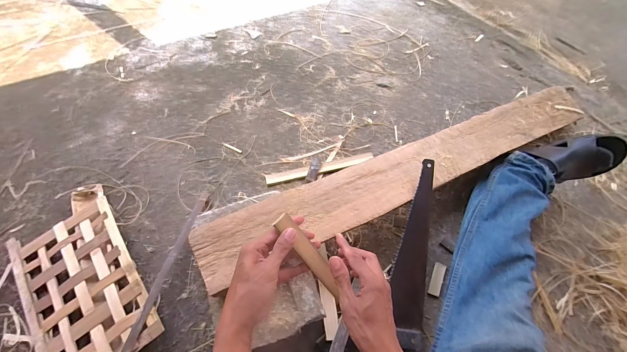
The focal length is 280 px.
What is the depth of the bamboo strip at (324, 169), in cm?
76.6
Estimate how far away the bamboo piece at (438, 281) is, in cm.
64.6
